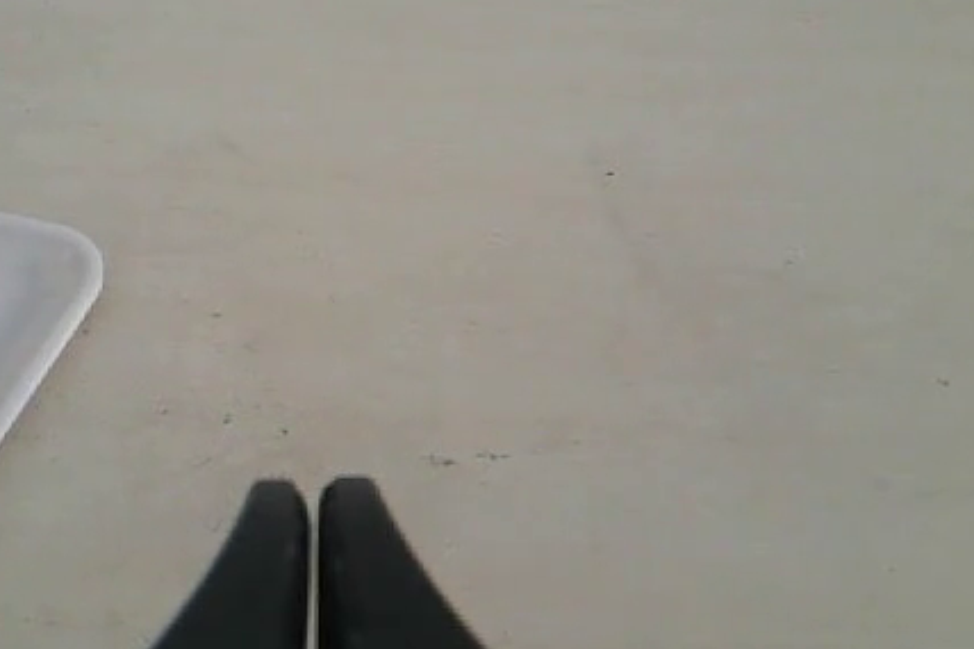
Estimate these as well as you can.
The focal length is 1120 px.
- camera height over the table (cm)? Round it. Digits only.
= 26
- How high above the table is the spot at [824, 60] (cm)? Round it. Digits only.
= 0
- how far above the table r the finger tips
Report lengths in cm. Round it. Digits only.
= 16
